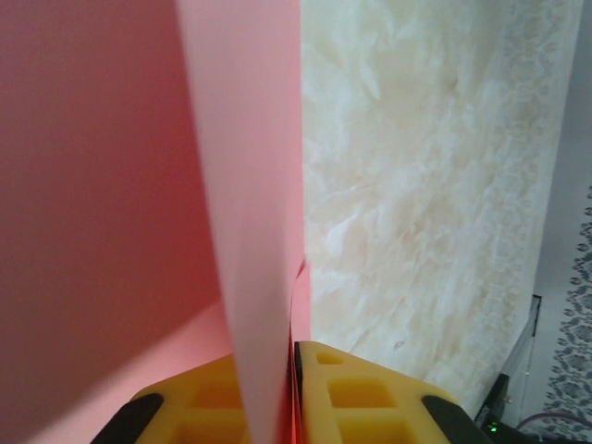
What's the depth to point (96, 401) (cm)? Point (96, 401) is at a depth of 8.6 cm.
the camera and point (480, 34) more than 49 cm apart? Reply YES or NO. NO
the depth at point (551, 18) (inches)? In camera coordinates, point (551, 18) has a depth of 13.4 in.
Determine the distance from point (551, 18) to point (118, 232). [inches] The distance of point (551, 18) from point (118, 232) is about 17.0 in.
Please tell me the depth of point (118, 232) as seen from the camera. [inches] In camera coordinates, point (118, 232) has a depth of 3.3 in.
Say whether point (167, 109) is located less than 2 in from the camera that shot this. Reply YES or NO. NO
